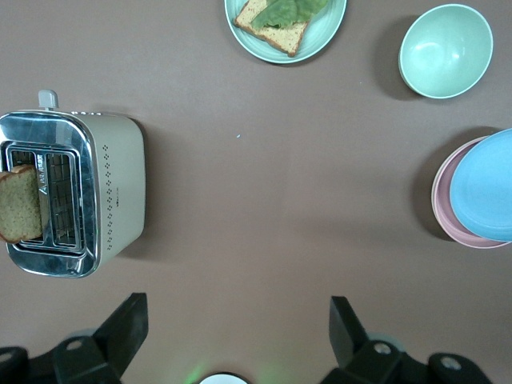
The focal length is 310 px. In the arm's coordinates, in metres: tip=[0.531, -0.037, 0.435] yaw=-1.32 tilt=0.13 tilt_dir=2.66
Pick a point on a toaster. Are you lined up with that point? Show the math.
Toaster: at (86, 155)
Where the gripper would land: (273, 185)
Error right in the image ~ -0.250 m
Error up in the image ~ 0.072 m
Image right, in the arm's axes = (cos(yaw), sin(yaw)) = (cos(-1.32), sin(-1.32)) = (0.248, -0.969)
Image up, in the arm's axes = (-sin(yaw), cos(yaw)) = (0.969, 0.248)
Move = error right * image right + error up * image up = -0.250 * (0.248, -0.969) + 0.072 * (0.969, 0.248) = (0.008, 0.260) m
New position = tip + move = (0.531, -0.037) + (0.008, 0.260) = (0.539, 0.223) m
Length of the move = sqrt(0.008**2 + 0.260**2) = 0.260 m
Lined up (within 0.02 m)? 0.260 >= 0.02, so no
